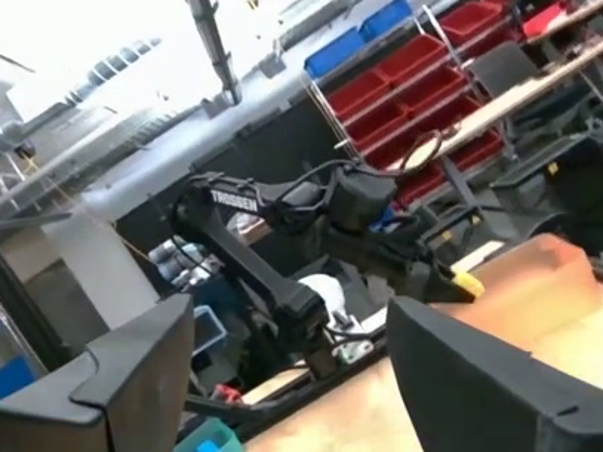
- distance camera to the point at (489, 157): 4.31m
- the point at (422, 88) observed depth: 4.33m
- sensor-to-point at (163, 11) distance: 3.69m
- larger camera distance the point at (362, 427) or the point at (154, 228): the point at (154, 228)
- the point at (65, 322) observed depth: 4.82m
